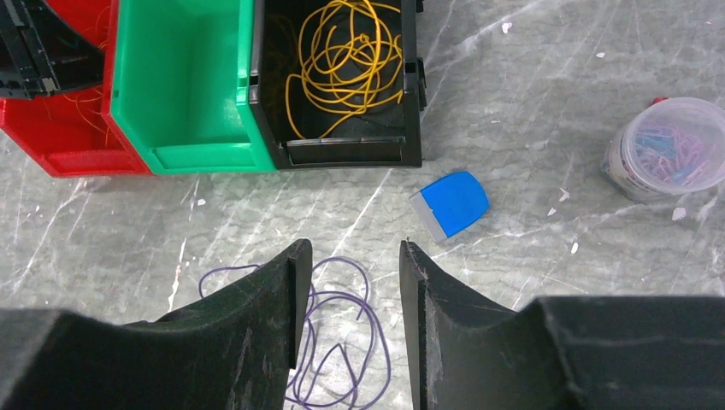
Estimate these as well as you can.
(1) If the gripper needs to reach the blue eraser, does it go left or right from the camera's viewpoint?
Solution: right
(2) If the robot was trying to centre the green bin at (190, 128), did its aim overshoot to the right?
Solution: yes
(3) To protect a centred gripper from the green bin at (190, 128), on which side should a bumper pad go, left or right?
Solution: left
